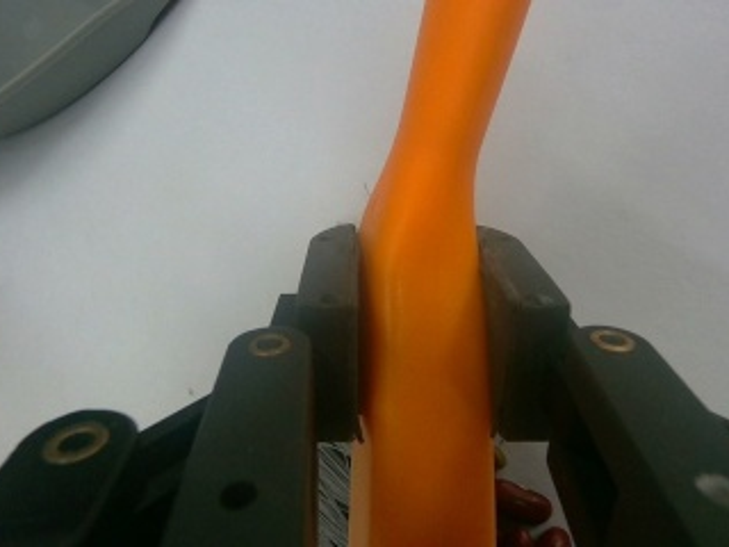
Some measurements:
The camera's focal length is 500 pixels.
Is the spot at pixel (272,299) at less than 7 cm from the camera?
Nope.
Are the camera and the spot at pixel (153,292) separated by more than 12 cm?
Yep.
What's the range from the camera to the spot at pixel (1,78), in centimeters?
23.9 cm.
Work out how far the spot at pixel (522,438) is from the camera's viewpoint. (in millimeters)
80 mm.
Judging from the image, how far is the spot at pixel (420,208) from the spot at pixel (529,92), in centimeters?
9.4 cm.
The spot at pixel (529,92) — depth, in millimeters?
151 mm.
